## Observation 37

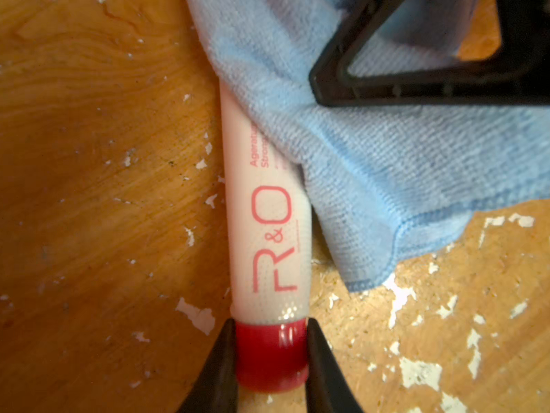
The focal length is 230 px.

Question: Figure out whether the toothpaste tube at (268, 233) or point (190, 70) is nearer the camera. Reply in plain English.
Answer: The toothpaste tube at (268, 233) is nearer.

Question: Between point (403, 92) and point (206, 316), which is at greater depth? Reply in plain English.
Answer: Point (206, 316) is the farther one.

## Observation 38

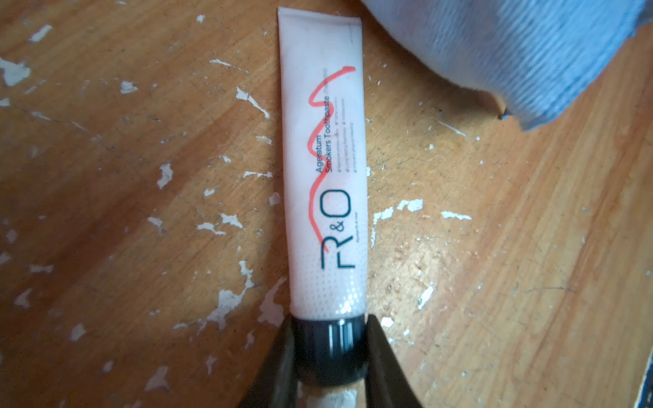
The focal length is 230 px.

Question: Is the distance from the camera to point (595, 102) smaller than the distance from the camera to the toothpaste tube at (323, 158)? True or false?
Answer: False.

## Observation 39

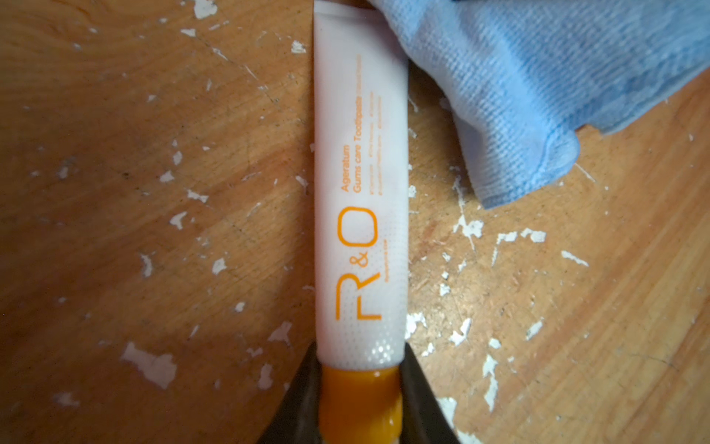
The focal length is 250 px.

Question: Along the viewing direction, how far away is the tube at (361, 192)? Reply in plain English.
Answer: 3.5 inches from the camera.

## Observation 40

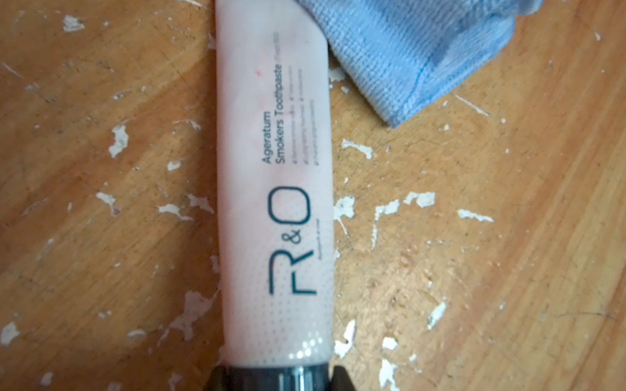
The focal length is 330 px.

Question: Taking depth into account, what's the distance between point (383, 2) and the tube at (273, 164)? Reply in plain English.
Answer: Looks like 3.2 inches.

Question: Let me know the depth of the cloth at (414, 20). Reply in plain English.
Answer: It's 5.3 inches away.

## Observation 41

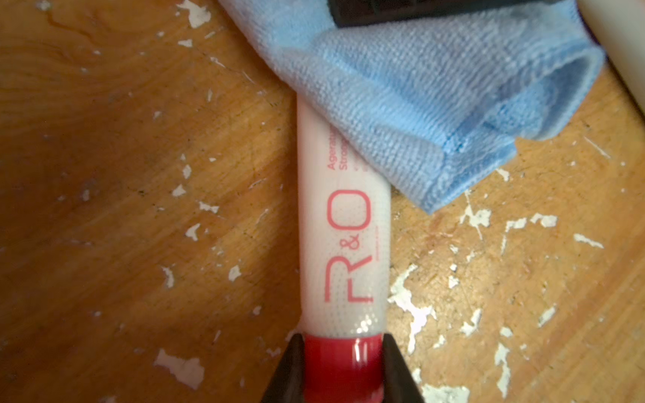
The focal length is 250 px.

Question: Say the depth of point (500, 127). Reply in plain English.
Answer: Point (500, 127) sits about 3.4 inches away.

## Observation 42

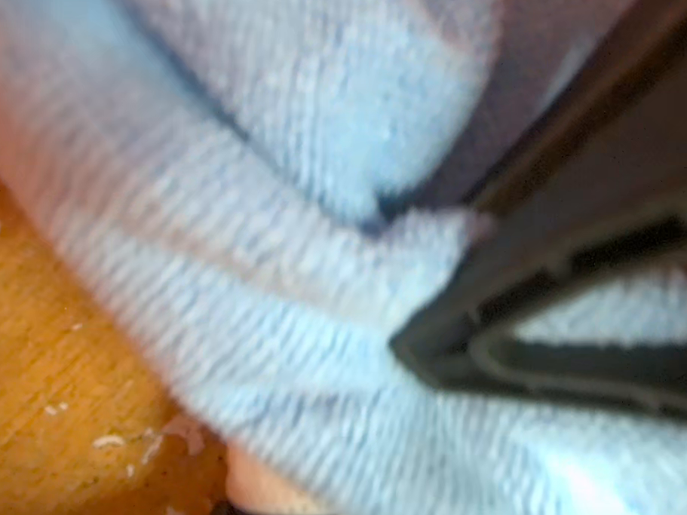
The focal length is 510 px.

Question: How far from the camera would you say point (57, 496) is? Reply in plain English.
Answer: Close to 3.6 inches.

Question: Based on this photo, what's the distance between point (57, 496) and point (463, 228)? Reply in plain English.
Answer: Roughly 3.4 inches.

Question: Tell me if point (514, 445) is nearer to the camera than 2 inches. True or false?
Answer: False.

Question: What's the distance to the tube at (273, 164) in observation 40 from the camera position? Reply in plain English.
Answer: Looks like 4.0 inches.

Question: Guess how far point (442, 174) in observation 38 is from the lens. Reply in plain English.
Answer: Roughly 5.3 inches.

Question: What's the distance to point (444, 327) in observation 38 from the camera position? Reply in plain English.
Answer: Roughly 4.6 inches.

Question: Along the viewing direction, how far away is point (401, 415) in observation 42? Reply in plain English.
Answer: About 3.1 inches from the camera.

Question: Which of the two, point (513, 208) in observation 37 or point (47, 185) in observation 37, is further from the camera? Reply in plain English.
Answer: I'd go with point (513, 208) in observation 37.

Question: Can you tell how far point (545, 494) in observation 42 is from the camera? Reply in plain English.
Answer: I'd say 3.1 inches.

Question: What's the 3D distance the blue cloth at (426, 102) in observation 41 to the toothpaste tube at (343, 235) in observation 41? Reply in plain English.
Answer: Close to 2.0 inches.

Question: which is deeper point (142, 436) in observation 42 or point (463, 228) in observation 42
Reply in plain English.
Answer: Point (142, 436) in observation 42 lies farther out.

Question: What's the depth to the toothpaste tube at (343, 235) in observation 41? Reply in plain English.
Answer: I'd say 3.4 inches.

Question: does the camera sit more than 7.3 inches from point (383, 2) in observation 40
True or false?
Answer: False.

